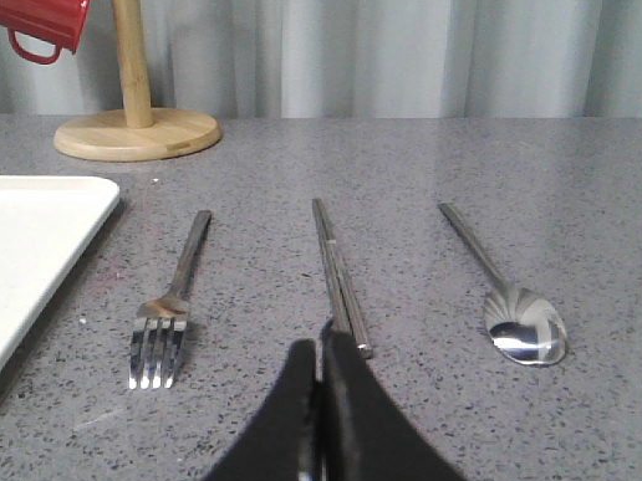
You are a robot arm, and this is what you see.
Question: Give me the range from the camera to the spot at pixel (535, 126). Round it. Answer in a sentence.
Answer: The depth at the spot at pixel (535, 126) is 0.64 metres.

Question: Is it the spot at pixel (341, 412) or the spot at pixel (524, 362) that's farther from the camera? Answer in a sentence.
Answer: Depth comparison of the spot at pixel (341, 412) and the spot at pixel (524, 362): the farther is the spot at pixel (524, 362).

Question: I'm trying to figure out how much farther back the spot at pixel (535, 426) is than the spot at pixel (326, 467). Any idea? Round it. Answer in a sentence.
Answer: The depth of the spot at pixel (535, 426) minus the depth of the spot at pixel (326, 467) comes out to 0.15 metres.

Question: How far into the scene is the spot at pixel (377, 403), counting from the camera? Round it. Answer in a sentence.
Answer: The camera's distance to the spot at pixel (377, 403) comes out to 0.09 metres.

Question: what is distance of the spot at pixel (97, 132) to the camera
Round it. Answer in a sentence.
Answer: Seen from the camera, the spot at pixel (97, 132) lies at a depth of 0.55 metres.

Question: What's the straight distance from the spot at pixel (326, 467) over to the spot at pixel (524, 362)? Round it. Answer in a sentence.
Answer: The actual distance between the spot at pixel (326, 467) and the spot at pixel (524, 362) is close to 0.20 metres.

